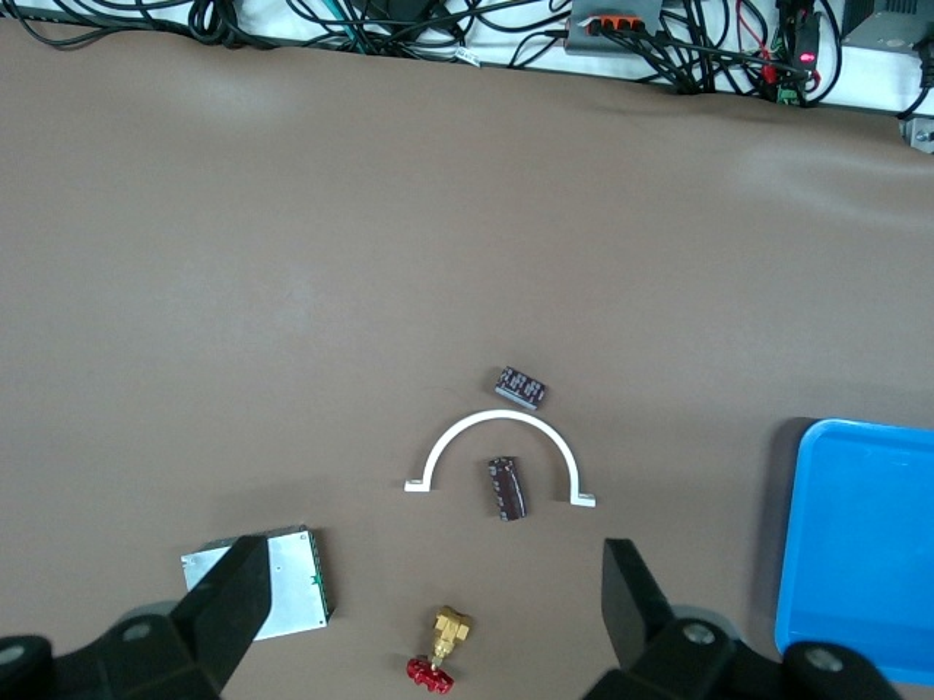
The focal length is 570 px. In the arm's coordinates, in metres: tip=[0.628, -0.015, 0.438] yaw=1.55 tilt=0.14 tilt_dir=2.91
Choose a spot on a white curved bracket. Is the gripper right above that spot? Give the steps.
White curved bracket: at (416, 484)
Spot straight below the gripper: (451, 436)
Offset right in the image ≈ -0.036 m
Offset up in the image ≈ -0.049 m
Image right, in the arm's axes = (cos(yaw), sin(yaw)) = (cos(1.55), sin(1.55)) = (0.021, 1.000)
Image up, in the arm's axes = (-sin(yaw), cos(yaw)) = (-1.000, 0.021)
Move = offset right * image right + offset up * image up = -0.036 * (0.021, 1.000) + (-0.049) * (-1.000, 0.021) = (0.048, -0.037) m
Goal = tip + move = (0.628, -0.015) + (0.048, -0.037) = (0.676, -0.052) m
Distance to move = sqrt(0.048^2 + (-0.037)^2) = 0.061 m
Lined up (within 0.02 m)? 0.061 >= 0.02, so no
